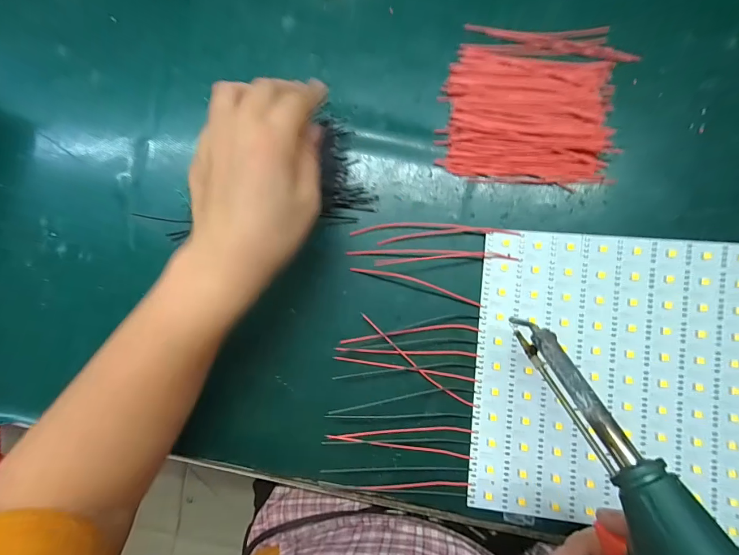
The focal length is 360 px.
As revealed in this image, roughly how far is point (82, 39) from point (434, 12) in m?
0.331

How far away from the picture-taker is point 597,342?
276 mm

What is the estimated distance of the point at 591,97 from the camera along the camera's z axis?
283 millimetres

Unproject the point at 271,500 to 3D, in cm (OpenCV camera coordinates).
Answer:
(-10.6, 24.2, 39.3)

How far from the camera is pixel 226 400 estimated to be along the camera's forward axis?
0.960ft

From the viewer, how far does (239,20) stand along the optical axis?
1.081ft

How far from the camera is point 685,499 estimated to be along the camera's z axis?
169 millimetres

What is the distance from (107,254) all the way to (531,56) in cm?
40.4

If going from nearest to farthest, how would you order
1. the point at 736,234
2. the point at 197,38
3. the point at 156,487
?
the point at 736,234
the point at 197,38
the point at 156,487

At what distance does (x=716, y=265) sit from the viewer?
10.50 inches

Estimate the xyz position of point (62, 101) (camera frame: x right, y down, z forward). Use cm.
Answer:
(-29.3, -16.8, 34.6)

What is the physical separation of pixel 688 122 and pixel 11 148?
59.8 cm

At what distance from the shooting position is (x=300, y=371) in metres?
0.302

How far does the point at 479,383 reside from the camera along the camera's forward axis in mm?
284

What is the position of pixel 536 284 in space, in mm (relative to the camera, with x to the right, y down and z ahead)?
(130, 5, 283)

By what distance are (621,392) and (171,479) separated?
1.308 meters

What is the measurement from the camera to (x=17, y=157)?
0.353m

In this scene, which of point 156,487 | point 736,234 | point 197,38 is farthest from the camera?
point 156,487

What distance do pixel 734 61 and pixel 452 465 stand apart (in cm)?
37.8

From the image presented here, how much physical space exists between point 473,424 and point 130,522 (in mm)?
262

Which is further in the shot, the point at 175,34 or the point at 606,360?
the point at 175,34

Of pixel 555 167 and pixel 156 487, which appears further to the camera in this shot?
pixel 156 487

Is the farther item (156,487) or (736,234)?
(156,487)
